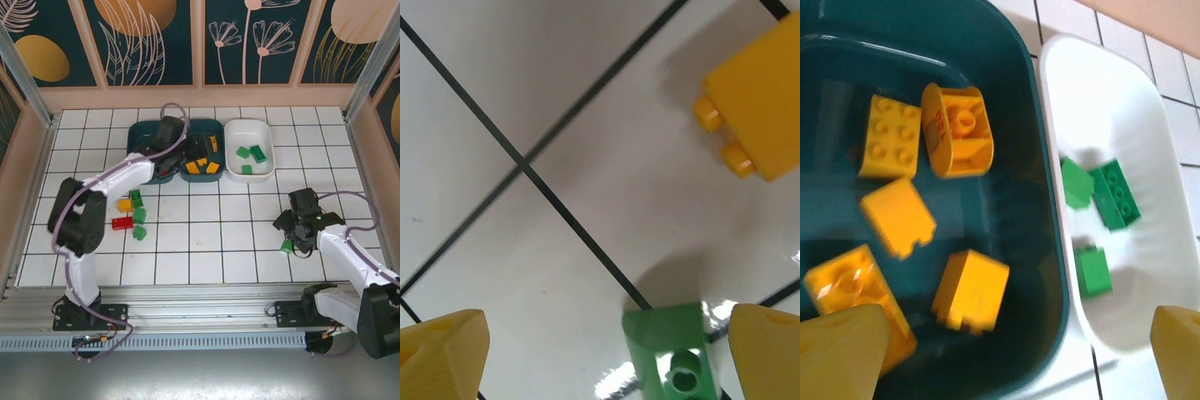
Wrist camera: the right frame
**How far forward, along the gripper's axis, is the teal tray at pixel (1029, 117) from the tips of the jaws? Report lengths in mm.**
roughly 158 mm

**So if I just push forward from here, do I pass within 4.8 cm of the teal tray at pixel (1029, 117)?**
yes

